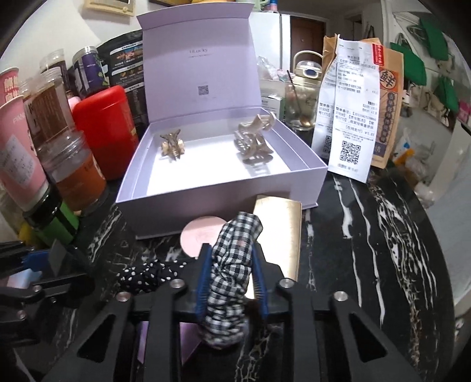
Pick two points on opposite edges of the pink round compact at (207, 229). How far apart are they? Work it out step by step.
Real size: about 4.8 cm
Edges: (181, 247), (223, 219)
Size in pixels = sqrt((223 - 181)^2 + (247 - 219)^2) = 50 px
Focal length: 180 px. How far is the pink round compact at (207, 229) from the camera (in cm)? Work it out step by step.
Depth = focal length * real size / size in pixels = 180 * 4.8 / 50 = 17.3 cm
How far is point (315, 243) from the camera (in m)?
0.176
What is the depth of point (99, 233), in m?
0.194
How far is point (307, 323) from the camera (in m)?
0.052
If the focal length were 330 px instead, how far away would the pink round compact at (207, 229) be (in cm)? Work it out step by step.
Depth = focal length * real size / size in pixels = 330 * 4.8 / 50 = 31.7 cm
